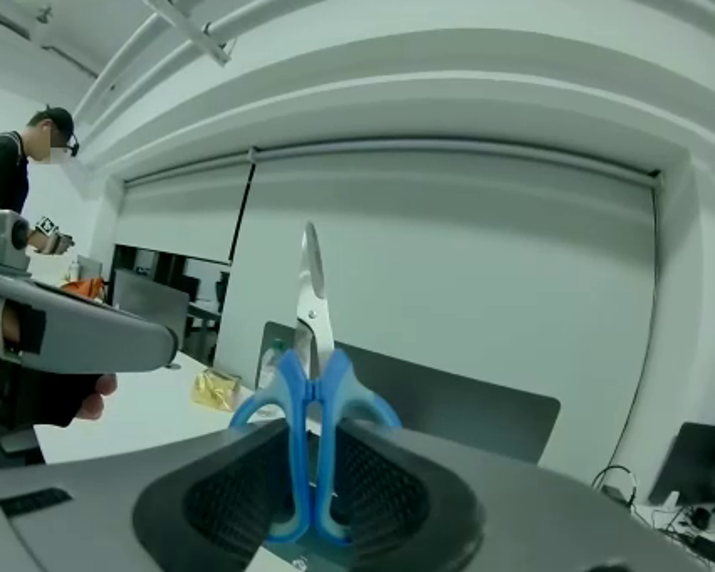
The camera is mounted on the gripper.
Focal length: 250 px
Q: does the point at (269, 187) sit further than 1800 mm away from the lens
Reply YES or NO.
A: NO
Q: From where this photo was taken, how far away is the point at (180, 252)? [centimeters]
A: Its depth is about 133.4 cm.
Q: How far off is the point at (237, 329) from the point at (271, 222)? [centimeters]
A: Around 54.8 cm, point to point.
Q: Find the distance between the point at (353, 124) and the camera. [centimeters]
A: About 93.9 cm from the camera.
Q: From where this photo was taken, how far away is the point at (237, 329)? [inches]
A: I'd estimate 44.4 in.
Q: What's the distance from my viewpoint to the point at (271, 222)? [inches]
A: Roughly 44.5 in from the viewpoint.
